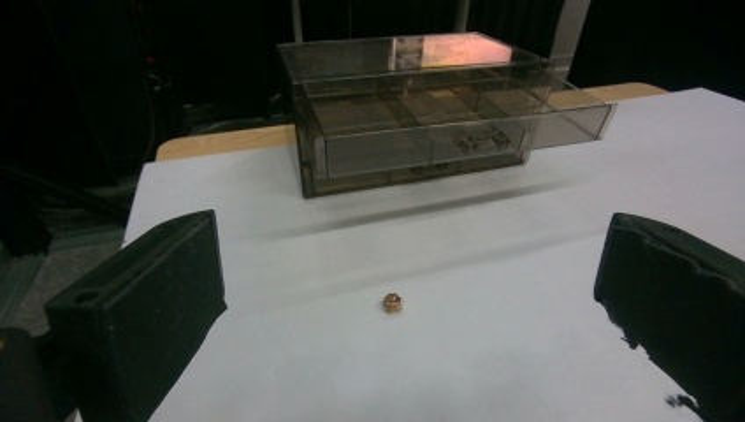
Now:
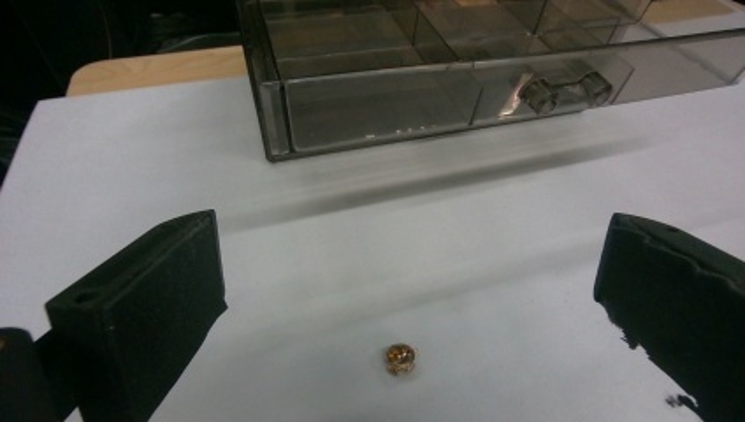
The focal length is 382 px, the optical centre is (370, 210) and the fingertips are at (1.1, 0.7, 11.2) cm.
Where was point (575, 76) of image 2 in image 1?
[488, 134]
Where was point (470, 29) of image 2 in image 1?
[436, 110]
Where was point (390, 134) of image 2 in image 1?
[386, 178]
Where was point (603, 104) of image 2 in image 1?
[509, 150]
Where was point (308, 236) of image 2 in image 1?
[331, 241]
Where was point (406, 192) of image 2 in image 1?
[398, 215]
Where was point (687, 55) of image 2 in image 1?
[569, 121]
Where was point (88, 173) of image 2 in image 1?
[183, 206]
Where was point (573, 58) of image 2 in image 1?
[485, 124]
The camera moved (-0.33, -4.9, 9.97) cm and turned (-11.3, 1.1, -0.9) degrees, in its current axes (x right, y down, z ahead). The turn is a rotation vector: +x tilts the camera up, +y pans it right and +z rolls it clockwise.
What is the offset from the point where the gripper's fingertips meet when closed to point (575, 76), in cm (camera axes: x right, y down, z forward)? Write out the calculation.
In image 1: (488, 134)
Lens distortion: small
With the camera's turn undone = (488, 134) rotated by (11.3, -1.1, 0.9) degrees = (489, 54)
Disparity in x = 489 - 575 = -86 px
Pixels from centre = 489 - 370 = 119 px
Depth = (focal length * move right - pixels from centre * move ahead) / disparity = (382 * (-0.33) - 119 * 9.97) / (-86) = (-126.06 - 1186.43) / (-86) = -1312.49 / (-86) = 15.3 cm
Right of the camera = (x - centre x) * depth / focal length = (575 - 370) * 15.3 / 382 = 8.2 cm
Down from the camera = (y - centre y) * depth / focal length = (76 - 210) * 15.3 / 382 = -5.4 cm
From the fingertips = (right, down, depth) - fingertips = (8.2, -5.4, 15.3) - (1.1, 0.7, 11.2) = (7.1, -6.1, 4.1) cm
Between the fingers? no
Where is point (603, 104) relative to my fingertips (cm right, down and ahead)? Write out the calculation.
In image 1: (509, 150)
Lens distortion: small
With the camera's turn undone = (509, 150) rotated by (11.3, -1.1, 0.9) degrees = (509, 72)
Disparity in x = 509 - 603 = -94 px
Pixels from centre = 509 - 370 = 139 px
Depth = (focal length * move right - pixels from centre * move ahead) / disparity = (382 * (-0.33) - 139 * 9.97) / (-94) = (-126.06 - 1385.83) / (-94) = -1511.89 / (-94) = 16.1 cm
Right of the camera = (x - centre x) * depth / focal length = (603 - 370) * 16.1 / 382 = 9.8 cm
Down from the camera = (y - centre y) * depth / focal length = (104 - 210) * 16.1 / 382 = -4.5 cm
From the fingertips = (right, down, depth) - fingertips = (9.8, -4.5, 16.1) - (1.1, 0.7, 11.2) = (8.7, -5.2, 4.9) cm
Between the fingers? no
